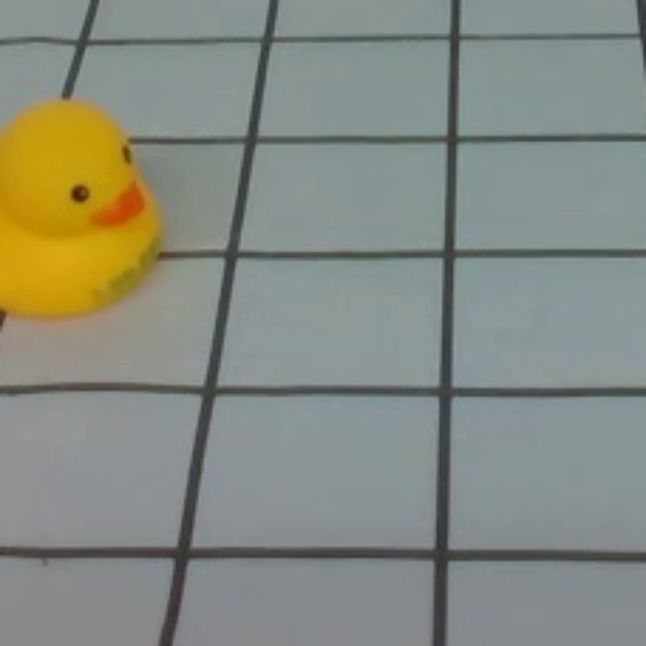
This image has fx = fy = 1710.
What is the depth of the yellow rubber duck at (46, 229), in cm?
30.2
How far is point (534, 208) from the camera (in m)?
0.323
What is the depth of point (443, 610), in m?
0.260
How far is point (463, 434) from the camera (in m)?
0.284
